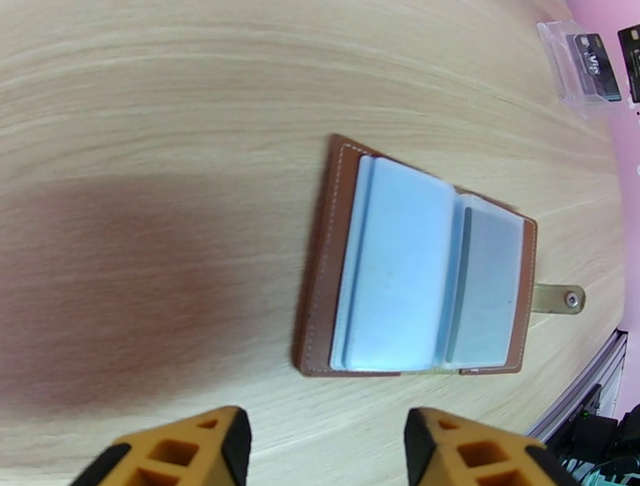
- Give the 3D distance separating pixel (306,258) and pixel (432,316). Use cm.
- 6.8cm
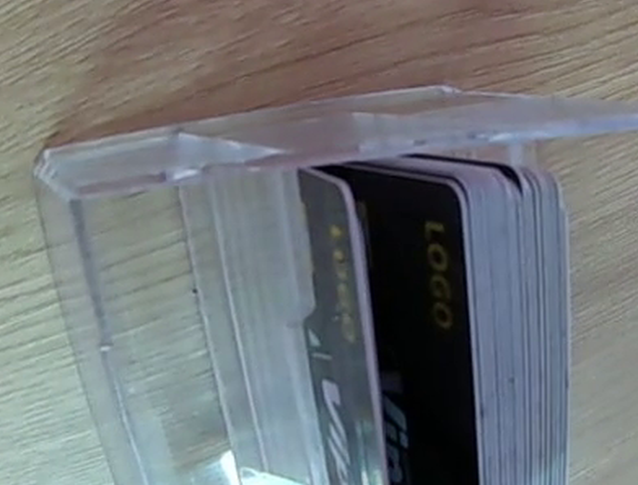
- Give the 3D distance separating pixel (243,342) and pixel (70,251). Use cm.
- 4.4cm
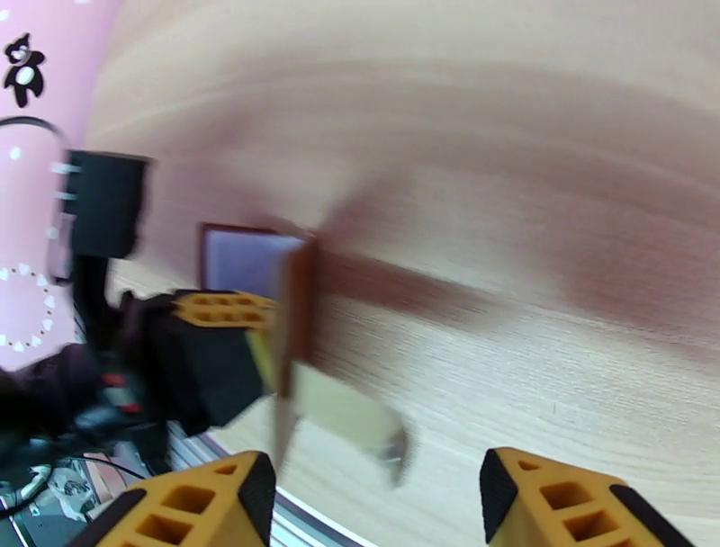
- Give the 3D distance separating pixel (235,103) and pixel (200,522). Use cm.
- 24.3cm
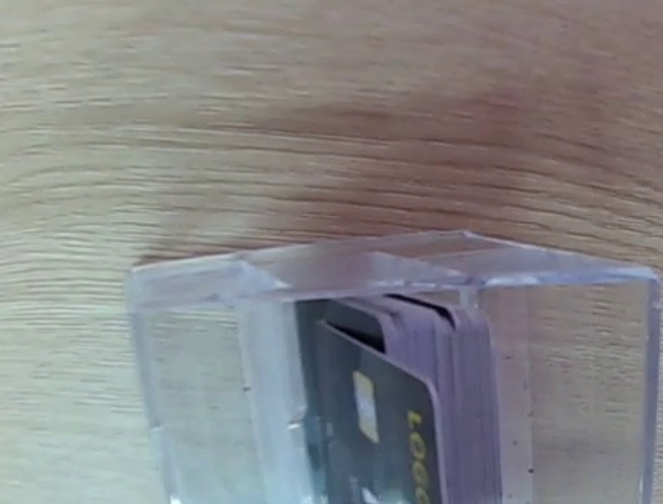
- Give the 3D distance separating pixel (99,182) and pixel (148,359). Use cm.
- 5.1cm
